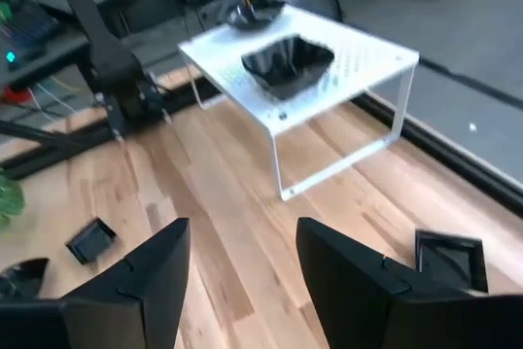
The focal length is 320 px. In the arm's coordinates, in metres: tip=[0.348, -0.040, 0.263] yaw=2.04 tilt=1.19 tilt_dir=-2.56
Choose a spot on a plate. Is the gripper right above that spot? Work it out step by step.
Plate: pixel (450, 255)
Going straight down, the gripper lands: below the image
Error right in the image ≈ 0.176 m
Error up in the image ≈ 0.118 m
Image right, in the arm's axes = (cos(yaw), sin(yaw)) = (cos(2.04), sin(2.04)) = (-0.452, 0.892)
Image up, in the arm's axes = (-sin(yaw), cos(yaw)) = (-0.892, -0.452)
Move = error right · image right + error up · image up = 0.176 · (-0.452, 0.892) + 0.118 · (-0.892, -0.452) = (-0.185, 0.104) m
Target = tip + move = (0.348, -0.040) + (-0.185, 0.104) = (0.163, 0.064) m
Distance to move = √((-0.185)² + 0.104²) = 0.212 m
Lined up (within 0.02 m)? 0.212 ≥ 0.02, so no
